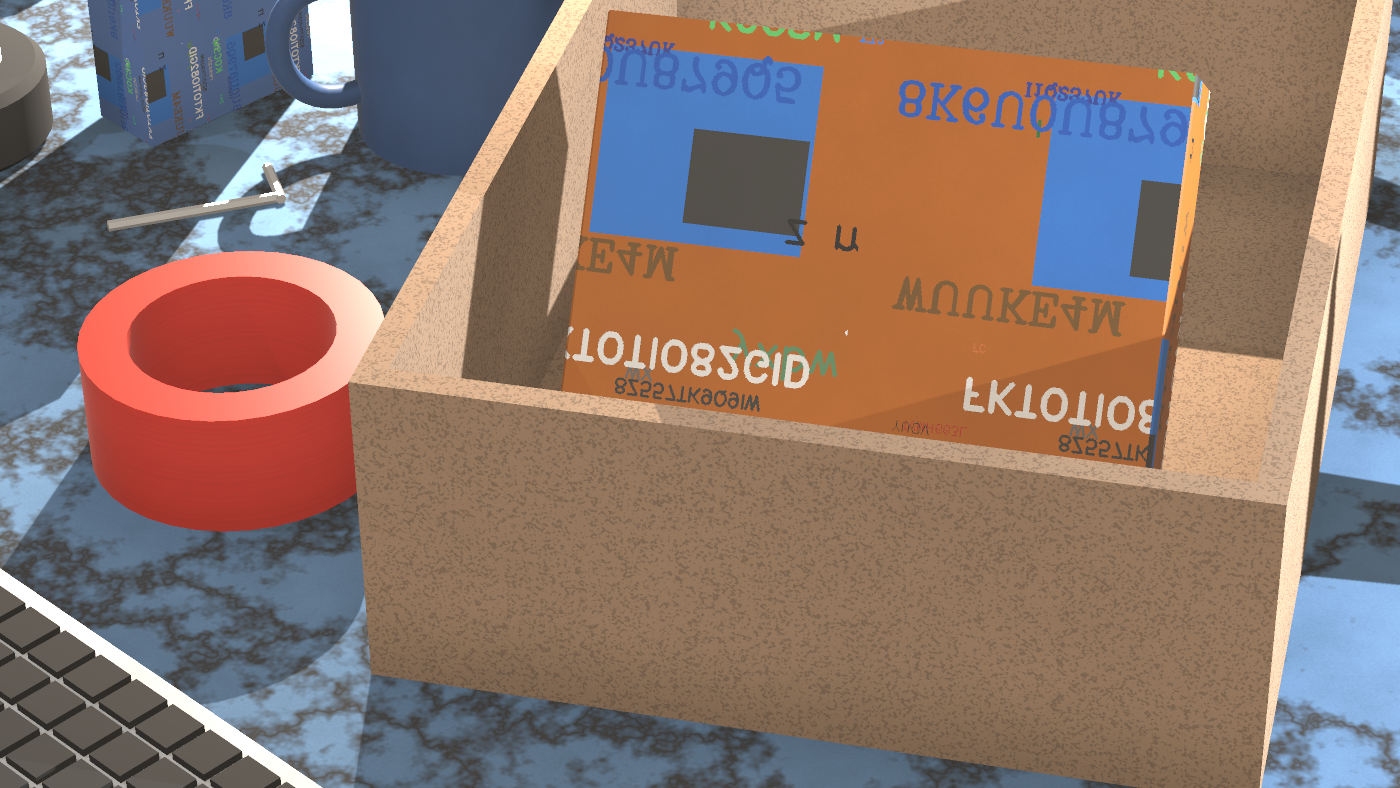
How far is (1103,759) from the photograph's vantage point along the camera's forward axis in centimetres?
121.0

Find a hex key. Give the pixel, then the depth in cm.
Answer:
(208, 207), 150.8 cm

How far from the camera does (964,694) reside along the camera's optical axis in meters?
1.209

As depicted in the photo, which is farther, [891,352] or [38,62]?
[38,62]

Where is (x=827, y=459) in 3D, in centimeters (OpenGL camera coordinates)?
(4.0, -2.1, -116.9)

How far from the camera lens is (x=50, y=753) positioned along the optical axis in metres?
1.208

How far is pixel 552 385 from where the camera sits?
1.402m

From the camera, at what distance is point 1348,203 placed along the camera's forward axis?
4.282 ft

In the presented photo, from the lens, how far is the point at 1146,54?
59.34 inches

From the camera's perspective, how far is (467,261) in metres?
1.281

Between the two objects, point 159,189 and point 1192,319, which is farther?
point 159,189

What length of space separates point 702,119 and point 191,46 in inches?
13.74

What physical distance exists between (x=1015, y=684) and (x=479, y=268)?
24.4cm

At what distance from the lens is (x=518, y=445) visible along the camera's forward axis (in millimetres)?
1196

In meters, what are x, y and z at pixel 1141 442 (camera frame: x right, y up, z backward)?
(0.147, -0.016, -1.241)

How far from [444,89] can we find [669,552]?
36.3cm

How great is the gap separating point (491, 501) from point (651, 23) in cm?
18.1

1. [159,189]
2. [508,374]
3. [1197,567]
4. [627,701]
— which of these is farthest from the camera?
[159,189]
